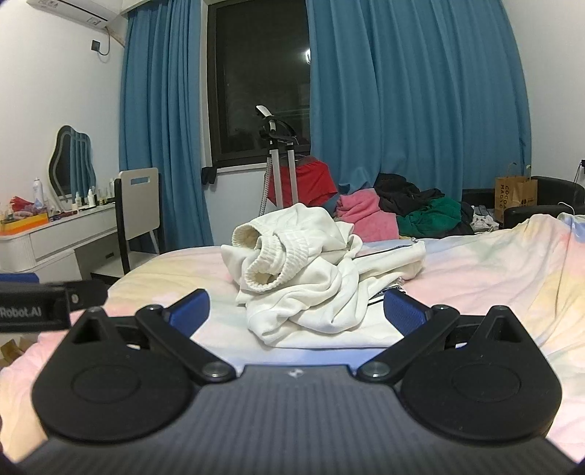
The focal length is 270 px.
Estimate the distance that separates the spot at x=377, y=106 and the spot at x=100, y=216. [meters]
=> That's roughly 1.89 metres.
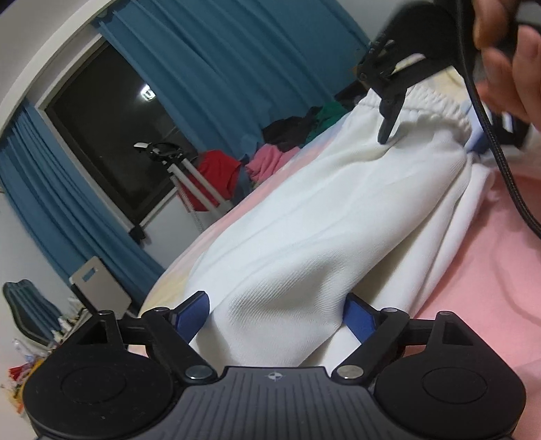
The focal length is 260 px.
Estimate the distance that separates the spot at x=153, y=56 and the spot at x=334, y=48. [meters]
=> That's roughly 1.41 metres.
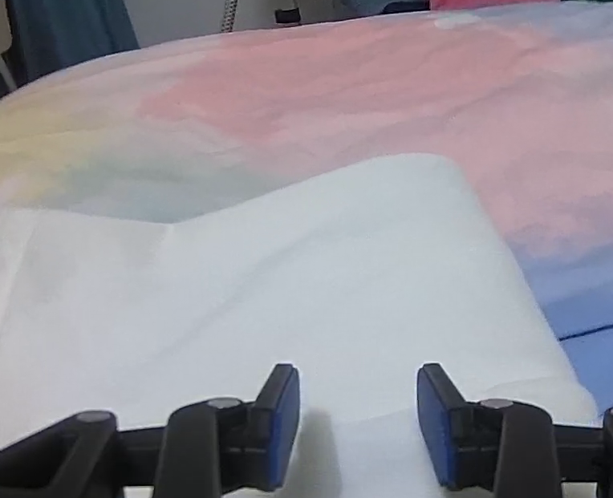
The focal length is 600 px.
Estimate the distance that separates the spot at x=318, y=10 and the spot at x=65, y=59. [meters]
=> That's roughly 0.98 metres.
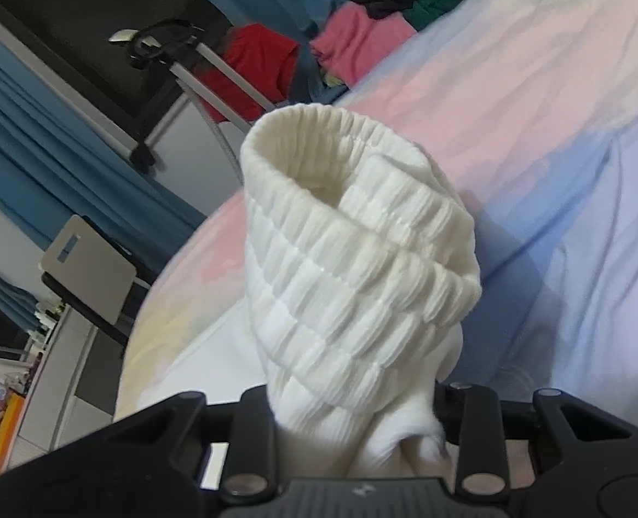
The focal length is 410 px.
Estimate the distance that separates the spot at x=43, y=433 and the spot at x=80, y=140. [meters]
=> That's roughly 1.30 metres.
